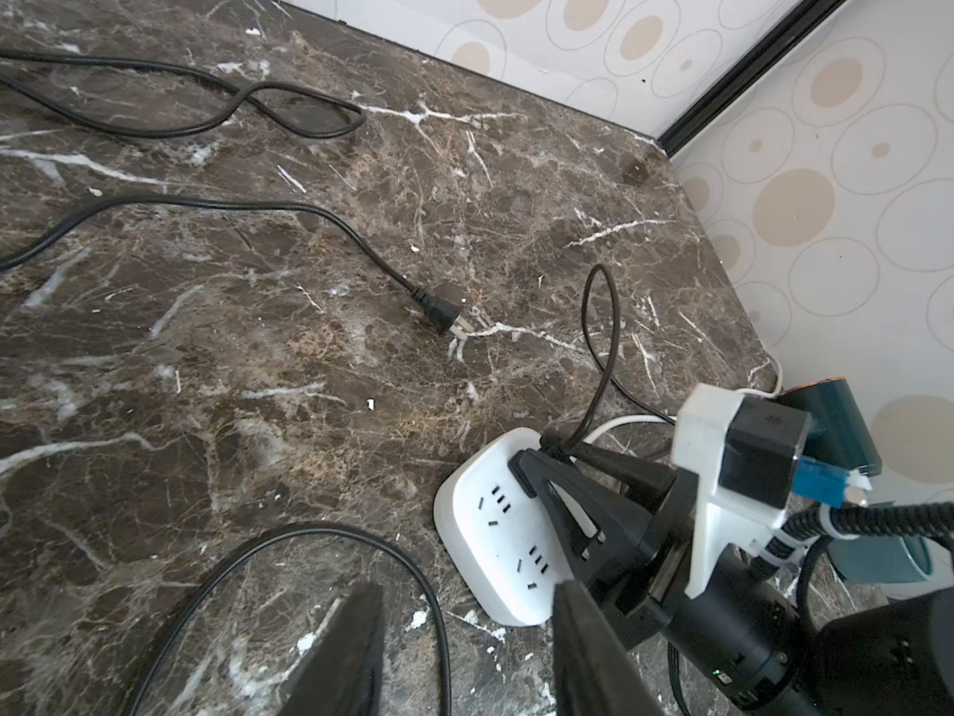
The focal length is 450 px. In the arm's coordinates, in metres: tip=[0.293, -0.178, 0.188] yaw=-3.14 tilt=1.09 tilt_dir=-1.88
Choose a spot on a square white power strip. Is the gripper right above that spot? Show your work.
Square white power strip: pixel (495, 530)
Spot straight below the gripper: (286, 625)
Error right in the picture ~ 0.108 m
Error up in the picture ~ 0.049 m
Picture right, in the arm's axes = (cos(yaw), sin(yaw)) = (cos(-3.14), sin(-3.14)) = (-1.000, -0.002)
Picture up, in the arm's axes = (-sin(yaw), cos(yaw)) = (0.002, -1.000)
Move = error right * picture right + error up * picture up = 0.108 * (-1.000, -0.002) + 0.049 * (0.002, -1.000) = (-0.108, -0.049) m
Target = tip + move = (0.293, -0.178) + (-0.108, -0.049) = (0.185, -0.227) m
Distance to move = sqrt((-0.108)**2 + (-0.049)**2) = 0.119 m
Lined up (within 0.02 m)? 0.119 >= 0.02, so no
